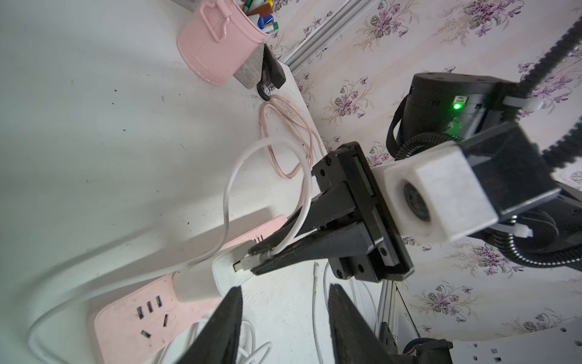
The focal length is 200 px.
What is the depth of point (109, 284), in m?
0.16
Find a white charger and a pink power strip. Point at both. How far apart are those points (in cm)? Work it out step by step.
White charger: at (203, 282), depth ≈ 14.5 cm
Pink power strip: at (136, 325), depth ≈ 14.2 cm
Offset in the image plane ≈ 5.3 cm
Depth offset = 14.5 − 14.2 = 0.3 cm
Straight-line distance = √(offset in the image plane² + depth offset²) = √(5.3² + 0.3²) = 5.3 cm
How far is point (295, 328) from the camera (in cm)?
28.8
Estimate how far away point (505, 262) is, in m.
0.55
